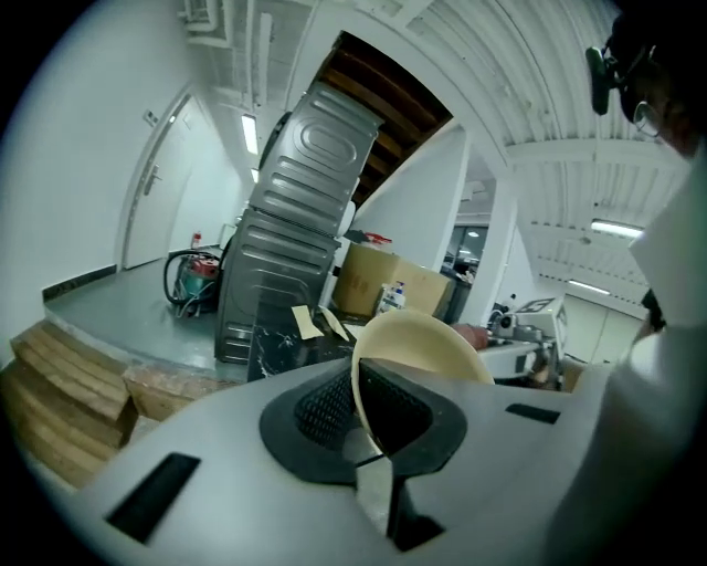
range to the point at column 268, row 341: 31.5 centimetres
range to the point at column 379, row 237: 111.2 centimetres
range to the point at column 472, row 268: 592.9 centimetres
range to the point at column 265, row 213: 70.2 centimetres
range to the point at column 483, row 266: 163.8 centimetres
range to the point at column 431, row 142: 151.2 centimetres
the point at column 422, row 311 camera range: 101.8 centimetres
